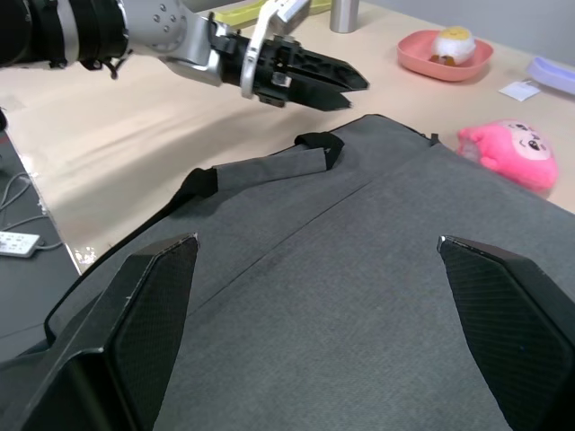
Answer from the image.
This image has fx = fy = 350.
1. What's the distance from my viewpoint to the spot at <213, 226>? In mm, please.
291
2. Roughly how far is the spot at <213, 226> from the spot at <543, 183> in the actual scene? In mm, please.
320
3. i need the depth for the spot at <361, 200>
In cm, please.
30.9
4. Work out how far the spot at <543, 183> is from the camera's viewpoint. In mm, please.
342
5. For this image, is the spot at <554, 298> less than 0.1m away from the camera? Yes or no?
yes
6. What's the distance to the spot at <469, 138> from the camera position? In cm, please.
38.3
